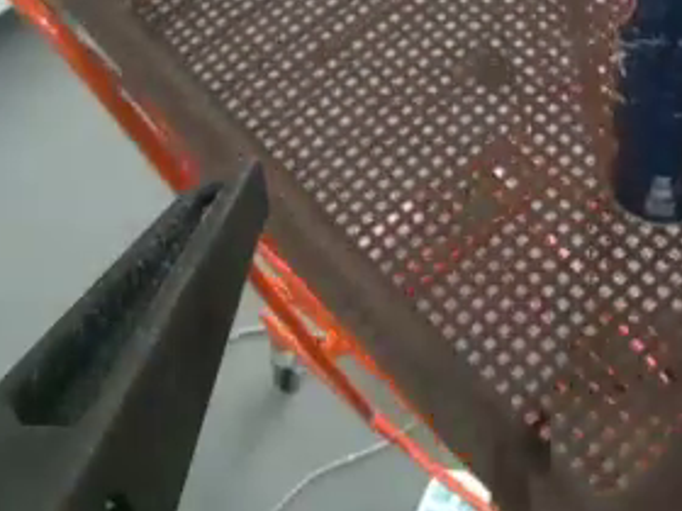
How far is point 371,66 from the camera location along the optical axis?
20.00 inches

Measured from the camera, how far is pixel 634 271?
0.424 metres

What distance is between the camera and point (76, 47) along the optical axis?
1.679 ft

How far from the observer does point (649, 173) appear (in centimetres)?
38.5

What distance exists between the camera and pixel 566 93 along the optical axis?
0.475 m

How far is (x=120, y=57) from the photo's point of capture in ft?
1.579

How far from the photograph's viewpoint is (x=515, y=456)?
33.2 centimetres
